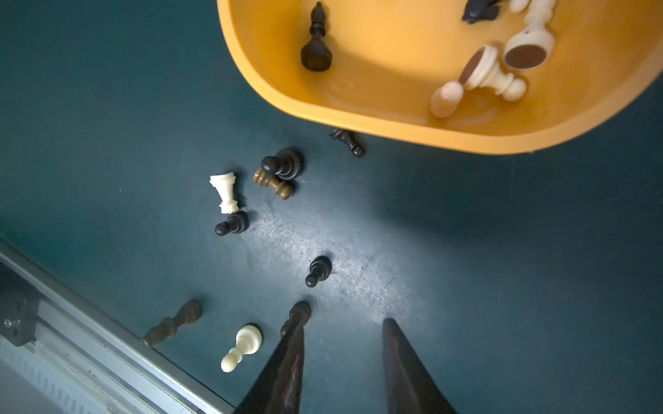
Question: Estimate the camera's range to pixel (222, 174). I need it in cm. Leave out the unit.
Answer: 19.2

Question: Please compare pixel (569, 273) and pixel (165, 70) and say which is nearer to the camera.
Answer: pixel (569, 273)

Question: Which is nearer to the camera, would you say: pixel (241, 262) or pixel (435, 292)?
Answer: pixel (435, 292)

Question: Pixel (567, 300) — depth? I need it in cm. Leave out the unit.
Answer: 14.5

